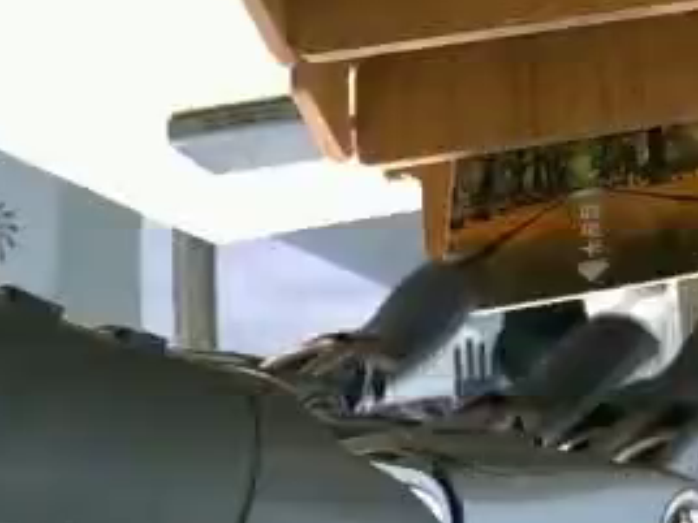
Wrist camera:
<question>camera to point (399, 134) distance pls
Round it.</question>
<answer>Roughly 0.22 metres.</answer>
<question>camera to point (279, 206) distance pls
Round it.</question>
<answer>Roughly 0.66 metres.</answer>
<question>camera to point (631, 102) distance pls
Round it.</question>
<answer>Roughly 0.20 metres.</answer>
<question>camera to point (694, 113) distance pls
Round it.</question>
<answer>Roughly 0.19 metres.</answer>
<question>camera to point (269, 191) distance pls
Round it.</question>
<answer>Roughly 0.63 metres.</answer>
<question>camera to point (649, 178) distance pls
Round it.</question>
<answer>Roughly 0.19 metres.</answer>
